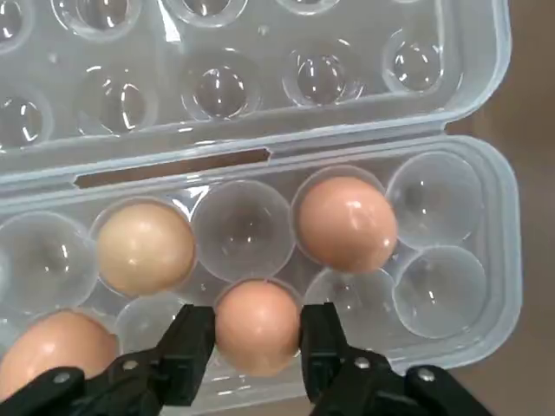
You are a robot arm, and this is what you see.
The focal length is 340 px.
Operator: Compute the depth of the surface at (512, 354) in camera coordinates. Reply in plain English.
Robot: It's about 209 millimetres away.
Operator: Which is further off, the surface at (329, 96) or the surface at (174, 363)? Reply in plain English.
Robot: The surface at (329, 96) is the farther one.
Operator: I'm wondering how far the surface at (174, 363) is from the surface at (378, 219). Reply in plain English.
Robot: I get 93 millimetres.
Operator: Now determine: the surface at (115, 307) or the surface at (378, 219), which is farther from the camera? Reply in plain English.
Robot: I think the surface at (115, 307).
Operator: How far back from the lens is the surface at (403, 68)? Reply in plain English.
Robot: 160 millimetres.
